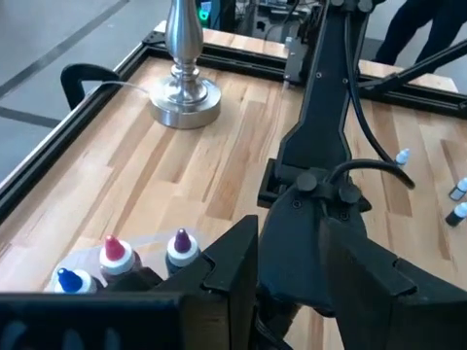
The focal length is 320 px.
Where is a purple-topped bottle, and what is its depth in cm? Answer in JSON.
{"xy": [182, 248], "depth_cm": 29.0}
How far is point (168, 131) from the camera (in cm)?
54.8
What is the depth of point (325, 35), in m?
0.280
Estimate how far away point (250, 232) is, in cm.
9.0
